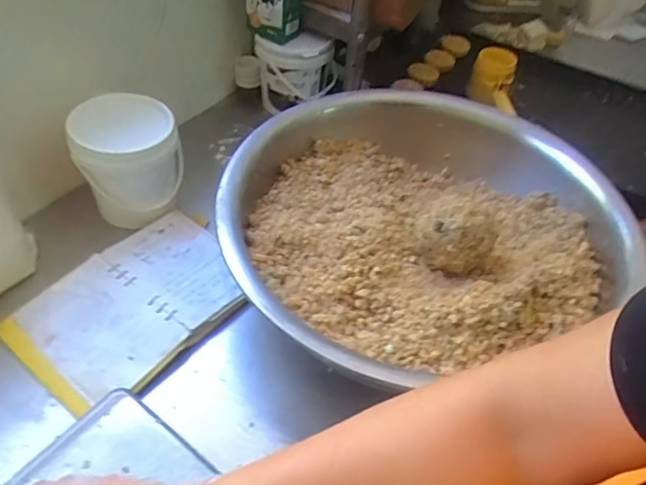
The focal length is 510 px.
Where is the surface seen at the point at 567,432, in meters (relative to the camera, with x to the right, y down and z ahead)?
(0.148, 0.115, 0.309)

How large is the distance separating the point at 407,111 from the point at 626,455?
692 millimetres

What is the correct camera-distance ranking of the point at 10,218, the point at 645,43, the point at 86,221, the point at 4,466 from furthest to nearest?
the point at 645,43 → the point at 86,221 → the point at 10,218 → the point at 4,466

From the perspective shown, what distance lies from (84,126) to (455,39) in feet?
2.744

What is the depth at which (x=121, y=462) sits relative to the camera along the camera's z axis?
49.2 centimetres

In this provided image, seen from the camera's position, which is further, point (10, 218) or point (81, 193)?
point (81, 193)

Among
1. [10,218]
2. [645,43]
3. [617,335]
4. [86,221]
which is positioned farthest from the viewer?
[645,43]

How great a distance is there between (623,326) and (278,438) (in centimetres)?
46.5

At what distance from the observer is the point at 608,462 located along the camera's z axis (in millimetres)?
300

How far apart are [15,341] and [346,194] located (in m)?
0.517

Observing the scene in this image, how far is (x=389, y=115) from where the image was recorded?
0.912 meters

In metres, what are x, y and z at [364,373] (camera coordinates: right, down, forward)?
(0.042, 0.133, 0.518)

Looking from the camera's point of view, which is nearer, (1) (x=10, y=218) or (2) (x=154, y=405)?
(2) (x=154, y=405)

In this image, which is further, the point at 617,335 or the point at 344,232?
the point at 344,232

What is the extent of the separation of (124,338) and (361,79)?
0.756 meters

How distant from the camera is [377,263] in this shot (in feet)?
2.166

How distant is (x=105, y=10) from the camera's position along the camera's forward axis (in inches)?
33.09

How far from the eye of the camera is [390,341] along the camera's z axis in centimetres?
59.8

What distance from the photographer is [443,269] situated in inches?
25.92

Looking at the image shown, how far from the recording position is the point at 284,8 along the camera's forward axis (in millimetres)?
928

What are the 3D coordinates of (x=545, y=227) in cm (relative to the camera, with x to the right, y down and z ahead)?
(34.0, -2.4, 78.3)

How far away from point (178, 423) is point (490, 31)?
3.387 feet

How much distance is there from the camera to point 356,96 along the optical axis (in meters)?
0.861
